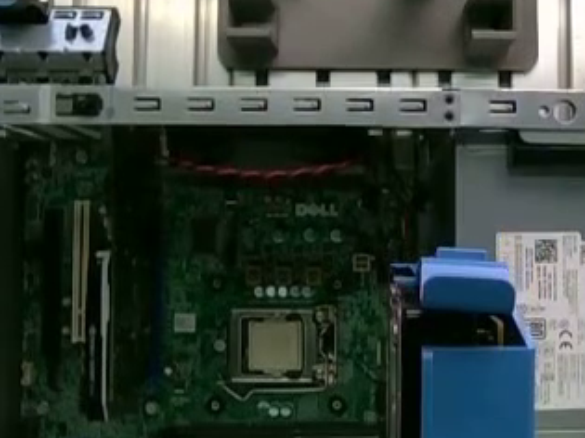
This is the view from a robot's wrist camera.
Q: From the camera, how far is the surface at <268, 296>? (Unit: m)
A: 0.458 metres from the camera.
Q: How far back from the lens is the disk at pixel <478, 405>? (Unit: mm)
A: Maybe 122 millimetres.
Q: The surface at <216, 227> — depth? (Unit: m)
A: That's 0.467 metres.
